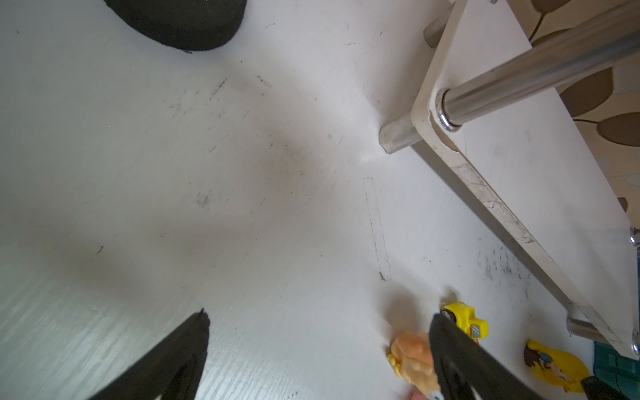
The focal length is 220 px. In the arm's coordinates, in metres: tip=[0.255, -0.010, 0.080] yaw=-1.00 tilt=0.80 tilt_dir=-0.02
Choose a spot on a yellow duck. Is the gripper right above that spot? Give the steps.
Yellow duck: pixel (558, 367)
Where the gripper would land: (269, 292)
Error right in the image ≈ 0.372 m
Error up in the image ≈ -0.121 m
Image right, in the arm's axes = (cos(yaw), sin(yaw)) = (cos(-1.00), sin(-1.00)) = (0.540, -0.841)
Image up, in the arm's axes = (-sin(yaw), cos(yaw)) = (0.841, 0.540)
Move = error right * image right + error up * image up = 0.372 * (0.540, -0.841) + (-0.121) * (0.841, 0.540) = (0.099, -0.378) m
Goal = tip + move = (0.255, -0.010) + (0.099, -0.378) = (0.354, -0.388) m
Length of the move = sqrt(0.099^2 + (-0.378)^2) = 0.391 m
Lined up (within 0.02 m)? 0.391 >= 0.02, so no
